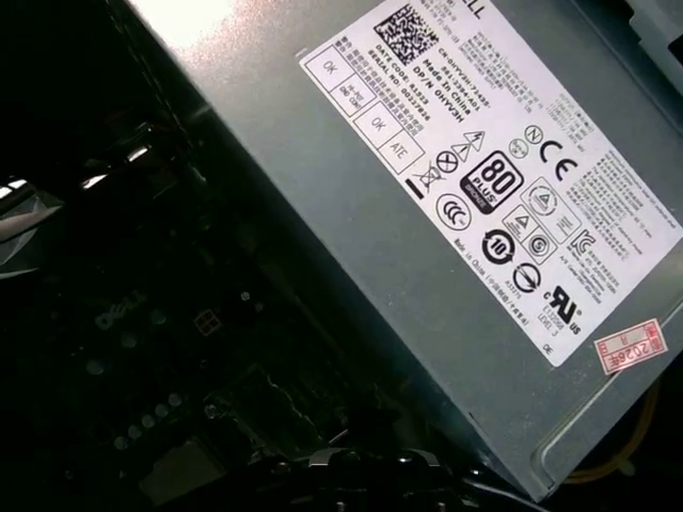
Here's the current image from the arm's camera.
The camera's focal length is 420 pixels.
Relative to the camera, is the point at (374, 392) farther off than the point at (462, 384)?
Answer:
yes
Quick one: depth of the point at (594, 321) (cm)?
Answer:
around 8.5 cm
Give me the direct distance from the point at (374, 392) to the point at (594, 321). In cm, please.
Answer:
around 15.0 cm
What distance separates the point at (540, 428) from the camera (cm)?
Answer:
around 8.0 cm
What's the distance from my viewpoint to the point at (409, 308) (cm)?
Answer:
around 8.0 cm
